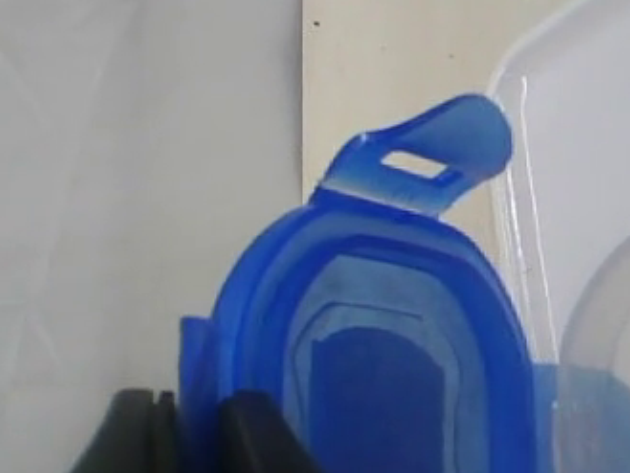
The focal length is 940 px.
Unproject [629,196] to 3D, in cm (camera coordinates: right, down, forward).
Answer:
(12.8, -1.6, 40.8)

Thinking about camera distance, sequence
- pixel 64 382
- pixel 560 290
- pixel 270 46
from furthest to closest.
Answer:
pixel 270 46, pixel 64 382, pixel 560 290

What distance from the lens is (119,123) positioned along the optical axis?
2.037 ft

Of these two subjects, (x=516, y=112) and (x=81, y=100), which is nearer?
(x=516, y=112)

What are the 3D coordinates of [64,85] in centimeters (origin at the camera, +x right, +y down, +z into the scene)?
(-16.5, -10.0, 61.0)

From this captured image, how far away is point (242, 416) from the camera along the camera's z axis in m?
0.115

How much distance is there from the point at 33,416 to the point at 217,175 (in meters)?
0.206

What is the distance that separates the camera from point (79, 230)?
1.922 feet

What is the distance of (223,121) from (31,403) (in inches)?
9.36

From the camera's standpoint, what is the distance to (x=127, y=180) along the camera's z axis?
611mm

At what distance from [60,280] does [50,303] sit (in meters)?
0.016

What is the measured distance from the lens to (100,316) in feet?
1.894

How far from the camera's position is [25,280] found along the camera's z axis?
56.1cm

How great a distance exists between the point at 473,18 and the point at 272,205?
202mm

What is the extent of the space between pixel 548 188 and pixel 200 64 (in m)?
0.302

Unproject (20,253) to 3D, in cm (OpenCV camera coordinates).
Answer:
(-18.1, 1.0, 56.4)

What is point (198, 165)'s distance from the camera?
640 mm

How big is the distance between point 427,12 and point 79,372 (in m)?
0.297

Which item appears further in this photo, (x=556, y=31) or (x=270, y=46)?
(x=270, y=46)

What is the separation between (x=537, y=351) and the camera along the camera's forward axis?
0.435 meters

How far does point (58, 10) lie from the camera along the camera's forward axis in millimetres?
624

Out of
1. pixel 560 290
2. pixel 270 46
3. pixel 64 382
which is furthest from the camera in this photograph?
pixel 270 46

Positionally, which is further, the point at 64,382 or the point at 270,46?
the point at 270,46
